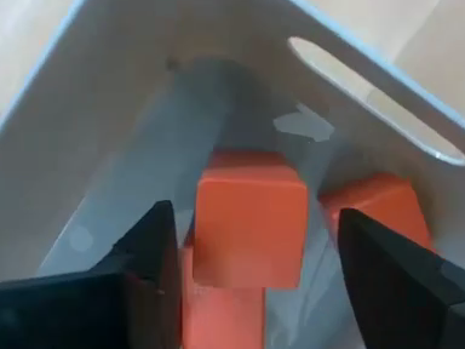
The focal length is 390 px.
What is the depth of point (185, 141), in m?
0.162
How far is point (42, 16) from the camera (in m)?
0.156
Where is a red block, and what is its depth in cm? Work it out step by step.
Location: (253, 193)
Opposite edges: (195, 218), (306, 221)
Span in the image = √((306 − 195)² + (221 − 218)²) = 111 px
Real span ≈ 3.0 cm
Depth = focal length × real span ÷ span in the image = 390 × 3.0 ÷ 111 = 10.5 cm
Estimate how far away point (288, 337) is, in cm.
17.4
